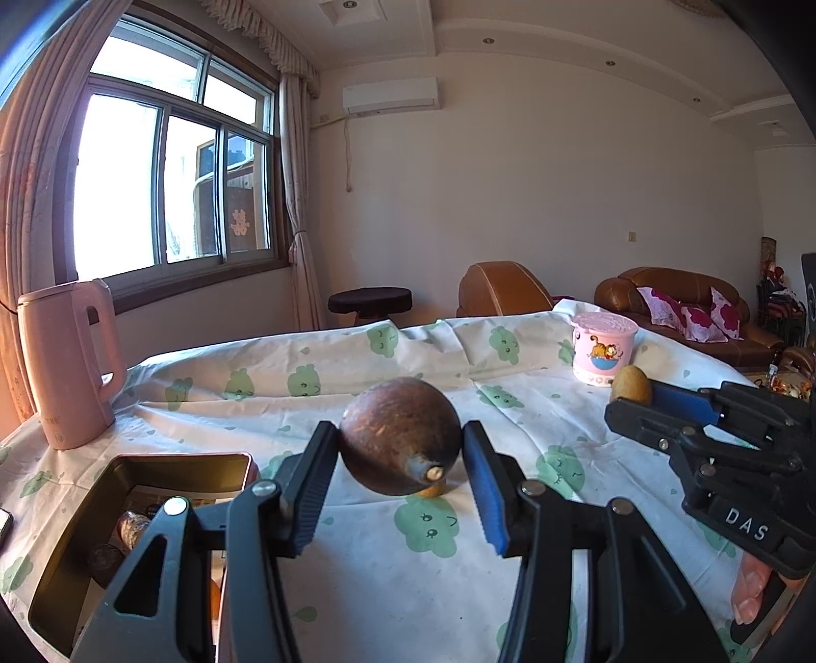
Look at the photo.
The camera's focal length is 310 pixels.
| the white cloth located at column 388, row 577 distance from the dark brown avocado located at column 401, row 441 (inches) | 4.7 |
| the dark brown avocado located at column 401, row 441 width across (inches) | 1.8 |
